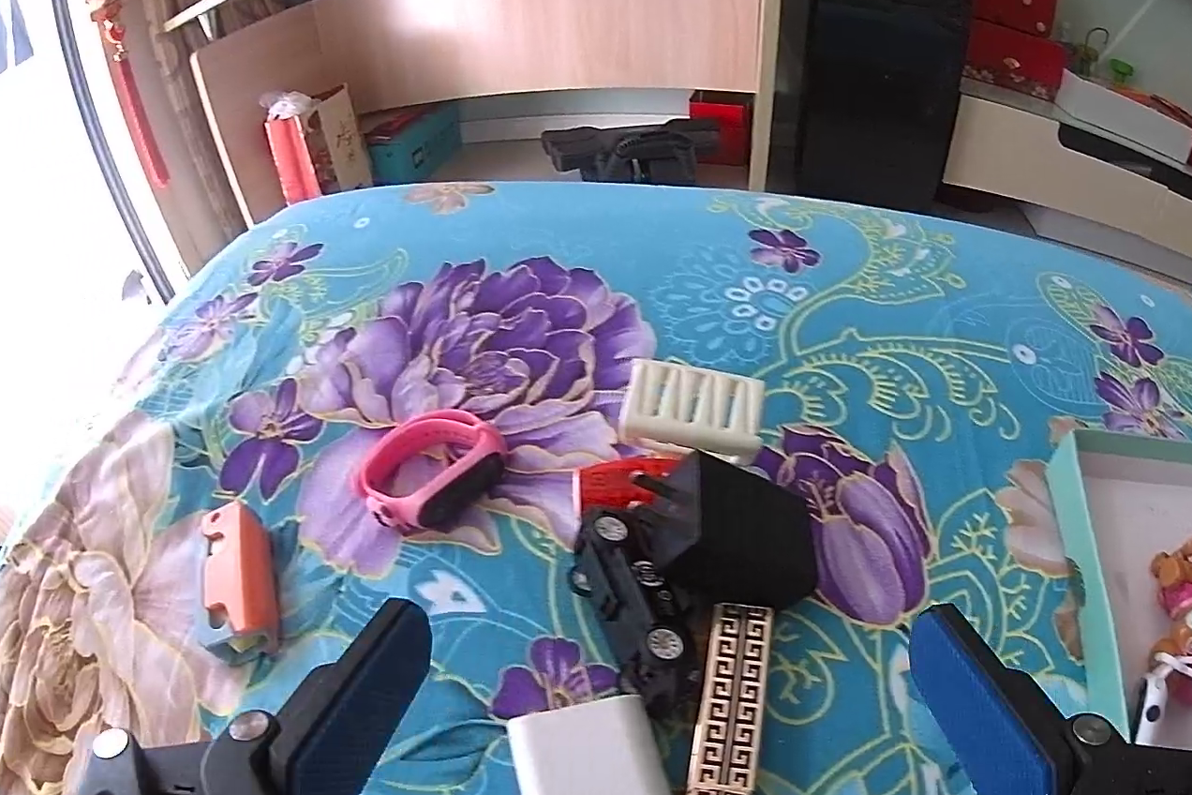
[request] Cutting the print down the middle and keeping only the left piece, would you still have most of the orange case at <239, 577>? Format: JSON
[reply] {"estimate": "yes"}
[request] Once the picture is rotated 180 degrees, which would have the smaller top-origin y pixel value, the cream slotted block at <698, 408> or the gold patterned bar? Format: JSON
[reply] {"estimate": "the gold patterned bar"}
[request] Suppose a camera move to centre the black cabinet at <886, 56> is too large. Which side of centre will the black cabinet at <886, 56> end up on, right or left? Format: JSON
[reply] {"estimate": "left"}
